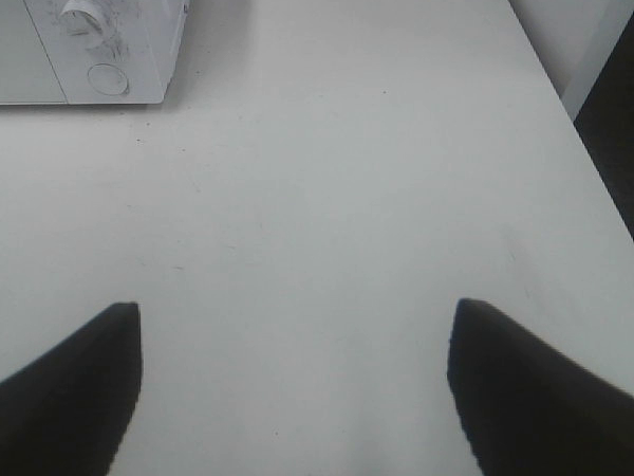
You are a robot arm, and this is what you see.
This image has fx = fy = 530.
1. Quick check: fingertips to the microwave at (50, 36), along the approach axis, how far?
I'd say 38.3 centimeters.
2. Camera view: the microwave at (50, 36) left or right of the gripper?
Hmm, left.
